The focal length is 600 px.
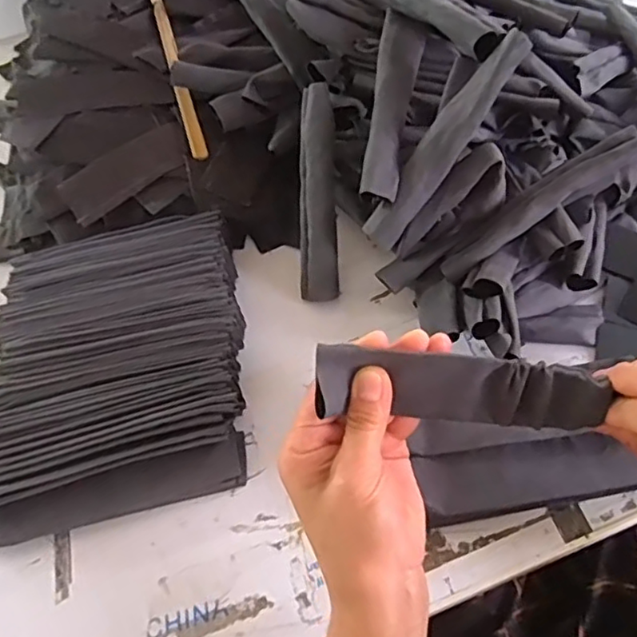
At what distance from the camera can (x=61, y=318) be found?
526mm

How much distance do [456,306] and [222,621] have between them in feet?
0.89

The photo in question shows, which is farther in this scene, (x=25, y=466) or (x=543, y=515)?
(x=25, y=466)

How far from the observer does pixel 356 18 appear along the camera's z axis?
50.3 centimetres

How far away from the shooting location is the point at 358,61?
1.671 feet

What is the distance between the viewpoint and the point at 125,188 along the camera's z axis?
1.916 ft

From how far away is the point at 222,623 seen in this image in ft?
1.42

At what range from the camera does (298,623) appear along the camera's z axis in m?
0.42

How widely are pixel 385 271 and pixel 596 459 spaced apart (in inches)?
8.50

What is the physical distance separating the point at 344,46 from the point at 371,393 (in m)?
0.34

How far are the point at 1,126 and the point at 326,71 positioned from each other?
36.2 centimetres

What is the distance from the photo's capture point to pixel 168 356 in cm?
49.0

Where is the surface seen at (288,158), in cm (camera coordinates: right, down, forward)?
(-2.7, -15.2, 55.8)

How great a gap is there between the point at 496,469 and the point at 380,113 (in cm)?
28.0

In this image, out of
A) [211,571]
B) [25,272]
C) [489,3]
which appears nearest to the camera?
[211,571]

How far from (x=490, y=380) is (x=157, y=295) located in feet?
1.01

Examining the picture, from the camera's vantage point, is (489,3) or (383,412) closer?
(383,412)

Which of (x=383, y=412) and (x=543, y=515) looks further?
(x=543, y=515)

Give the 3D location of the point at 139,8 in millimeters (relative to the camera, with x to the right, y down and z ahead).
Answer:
(-207, -360, 683)

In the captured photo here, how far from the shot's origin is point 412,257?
496 mm

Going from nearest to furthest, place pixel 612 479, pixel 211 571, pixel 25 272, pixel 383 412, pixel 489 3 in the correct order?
pixel 383 412 < pixel 612 479 < pixel 211 571 < pixel 489 3 < pixel 25 272

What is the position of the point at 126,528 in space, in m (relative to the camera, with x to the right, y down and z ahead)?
(-0.138, 0.152, 0.480)

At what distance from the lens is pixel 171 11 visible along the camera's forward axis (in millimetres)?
682
